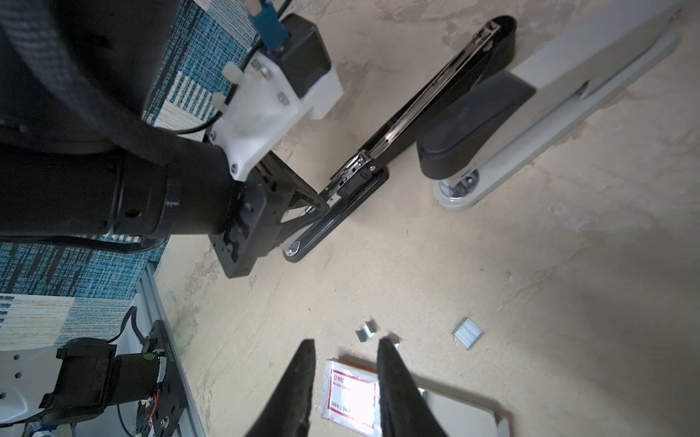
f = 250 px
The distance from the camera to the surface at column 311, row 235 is 10.4 in.
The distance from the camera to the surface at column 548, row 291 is 5.8 in.
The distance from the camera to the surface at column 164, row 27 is 3.2 in.
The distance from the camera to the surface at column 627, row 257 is 5.2 in.
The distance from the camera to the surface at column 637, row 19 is 4.9 in.
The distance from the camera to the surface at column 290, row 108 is 5.7 in.
